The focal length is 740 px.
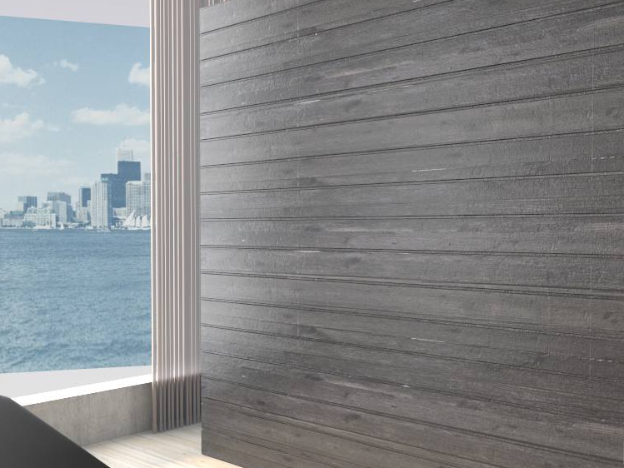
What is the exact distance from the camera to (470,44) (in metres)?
2.57

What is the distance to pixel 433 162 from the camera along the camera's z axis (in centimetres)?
267

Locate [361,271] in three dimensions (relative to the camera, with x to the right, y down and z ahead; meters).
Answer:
(0.20, 0.15, 2.89)

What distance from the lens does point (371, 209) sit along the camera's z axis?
2858 mm

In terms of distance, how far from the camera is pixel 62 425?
3.59 m

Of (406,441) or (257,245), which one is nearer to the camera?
(406,441)

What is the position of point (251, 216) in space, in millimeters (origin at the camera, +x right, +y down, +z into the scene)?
(-273, -80, 3310)

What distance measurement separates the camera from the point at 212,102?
3479mm

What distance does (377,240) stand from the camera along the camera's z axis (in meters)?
2.84

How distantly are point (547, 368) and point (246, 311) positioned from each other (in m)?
1.43

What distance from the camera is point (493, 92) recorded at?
8.23 ft

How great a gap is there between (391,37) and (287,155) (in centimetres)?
68

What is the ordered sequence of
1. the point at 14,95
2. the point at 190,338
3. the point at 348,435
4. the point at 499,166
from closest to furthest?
the point at 499,166 < the point at 348,435 < the point at 190,338 < the point at 14,95

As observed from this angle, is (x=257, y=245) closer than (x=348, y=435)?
No

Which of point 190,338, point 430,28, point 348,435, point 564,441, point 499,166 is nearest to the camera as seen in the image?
point 564,441

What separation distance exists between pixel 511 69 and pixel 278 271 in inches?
51.0

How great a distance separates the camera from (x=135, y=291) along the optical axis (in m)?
32.0

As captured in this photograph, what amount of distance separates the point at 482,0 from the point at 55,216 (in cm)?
3057

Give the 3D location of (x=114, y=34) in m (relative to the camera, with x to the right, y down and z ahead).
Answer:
(-8.43, -8.51, 31.62)

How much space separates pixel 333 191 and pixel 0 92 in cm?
3067

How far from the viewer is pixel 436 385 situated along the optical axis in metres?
2.66

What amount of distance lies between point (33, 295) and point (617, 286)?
102ft

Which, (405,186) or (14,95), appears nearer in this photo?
(405,186)
